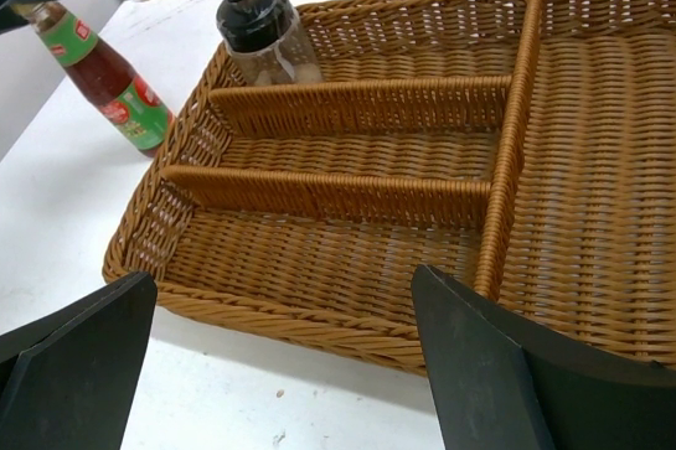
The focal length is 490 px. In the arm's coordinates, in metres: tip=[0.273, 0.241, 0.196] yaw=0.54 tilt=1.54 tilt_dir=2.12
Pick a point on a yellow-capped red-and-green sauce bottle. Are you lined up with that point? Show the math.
Yellow-capped red-and-green sauce bottle: pixel (113, 88)
Going straight down, the gripper lands at: (415, 425)
Offset right in the picture: about -0.207 m
Offset up in the picture: about 0.289 m
Picture right, in the arm's axes = (cos(yaw), sin(yaw)) = (cos(0.54), sin(0.54)) = (0.858, 0.514)
Picture up, in the arm's axes = (-sin(yaw), cos(yaw)) = (-0.514, 0.858)
Move = offset right * picture right + offset up * picture up = -0.207 * (0.858, 0.514) + 0.289 * (-0.514, 0.858) = (-0.326, 0.142) m
New position = tip + move = (0.273, 0.241) + (-0.326, 0.142) = (-0.053, 0.383) m
Distance to move = sqrt((-0.326)^2 + 0.142^2) = 0.356 m
Lined up (within 0.02 m)? 0.356 >= 0.02, so no
